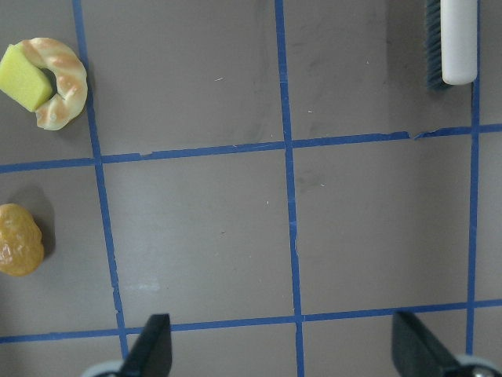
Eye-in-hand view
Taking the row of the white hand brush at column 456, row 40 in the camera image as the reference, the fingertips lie below it.
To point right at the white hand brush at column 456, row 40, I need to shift 0.201m to the right and 0.191m up.
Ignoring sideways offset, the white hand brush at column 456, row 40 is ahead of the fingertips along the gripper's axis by 0.244m.
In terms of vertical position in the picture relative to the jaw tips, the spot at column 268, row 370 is further down.
